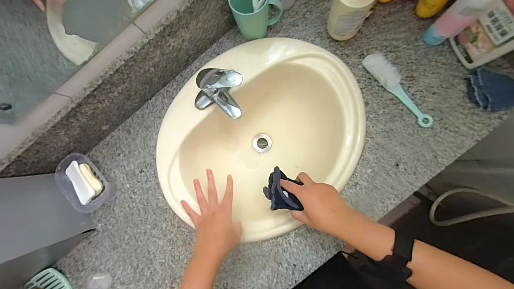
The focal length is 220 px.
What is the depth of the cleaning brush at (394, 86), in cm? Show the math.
Edges: (368, 55), (432, 123)
Real size parallel to the image plane ≈ 21.4 cm
Size in the image = √((432 - 368)² + (123 - 55)²) = 93 px
Distance from the camera = focal length · real size / size in the image = 220 · 21.4 / 93 = 50.6 cm
